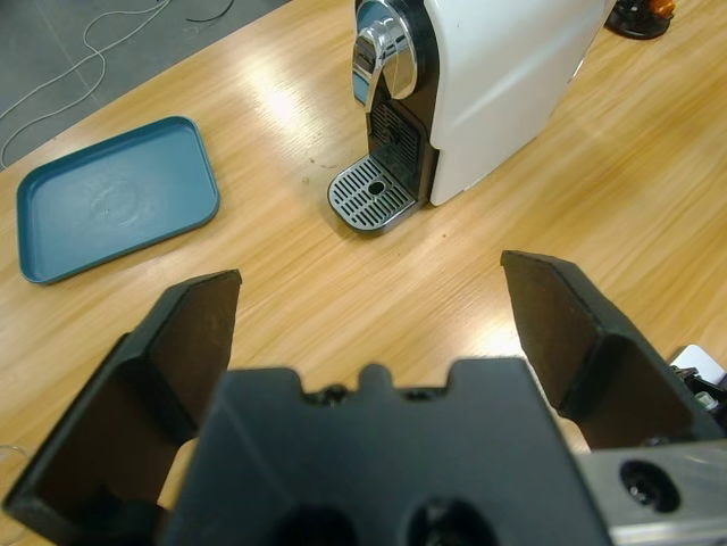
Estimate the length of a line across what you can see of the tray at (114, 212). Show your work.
Physical span ≈ 24.3 cm
Edge pixels: (17, 235), (208, 161)
Span in pixels = √((208 − 17)² + (235 − 161)²) = 205 px
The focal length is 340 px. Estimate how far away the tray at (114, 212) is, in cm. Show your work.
Depth = focal length × physical span ÷ span in pixels = 340 × 24.3 ÷ 205 = 40.3 cm
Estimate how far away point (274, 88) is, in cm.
45.8
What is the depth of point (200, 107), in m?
0.45
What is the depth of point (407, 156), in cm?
32.5
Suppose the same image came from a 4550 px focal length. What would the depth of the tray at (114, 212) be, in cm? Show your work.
Depth = focal length × physical span ÷ span in pixels = 4550 × 24.3 ÷ 205 = 539.3 cm
